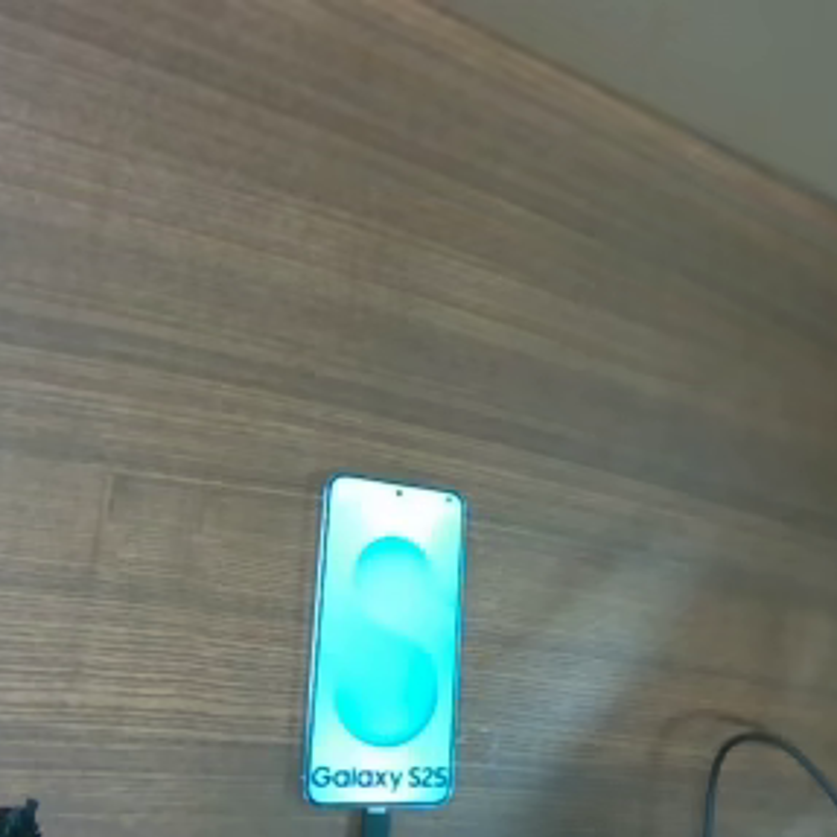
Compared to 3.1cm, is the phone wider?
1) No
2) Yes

2

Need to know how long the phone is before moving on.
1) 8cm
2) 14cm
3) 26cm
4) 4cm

2

